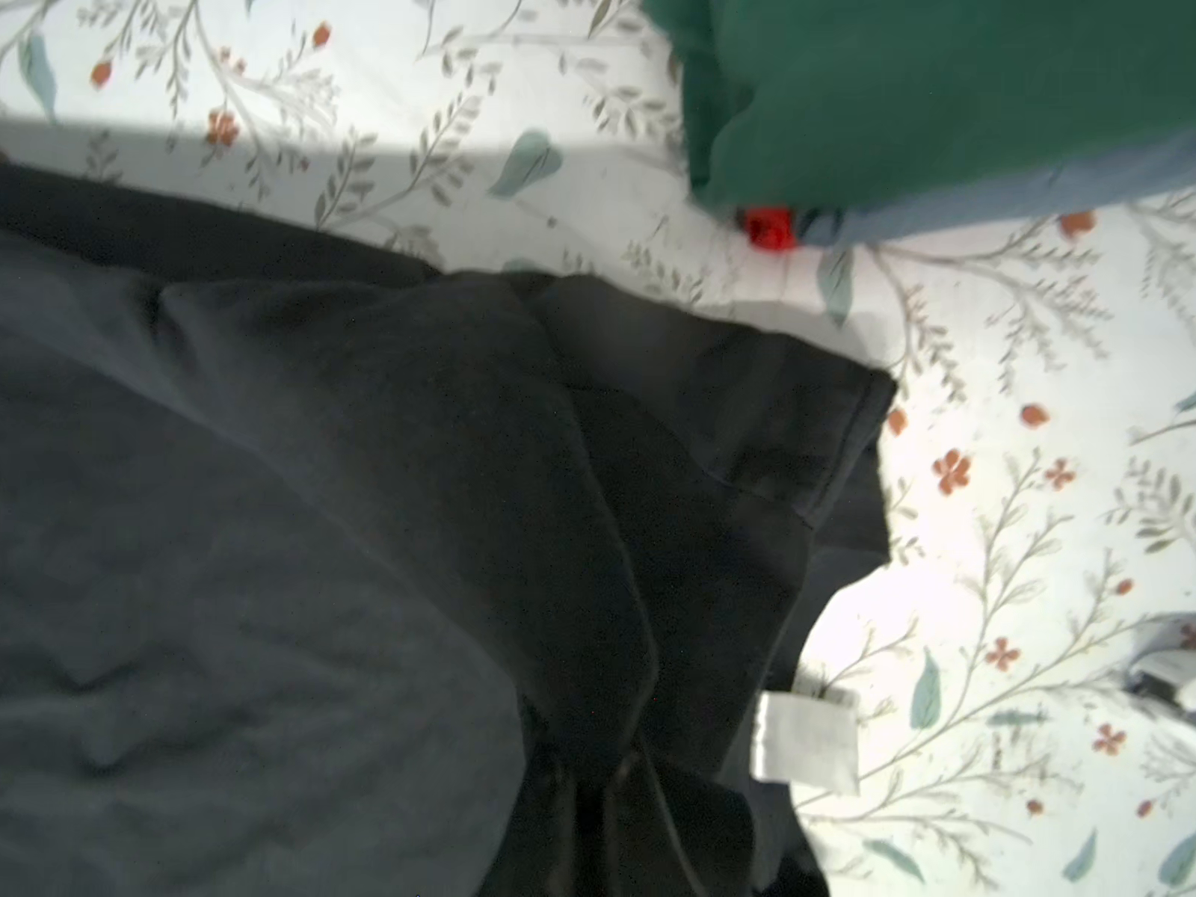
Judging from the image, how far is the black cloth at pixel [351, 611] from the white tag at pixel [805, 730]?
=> 195 millimeters
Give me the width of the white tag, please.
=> 46 millimeters
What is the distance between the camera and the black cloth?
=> 196 millimeters
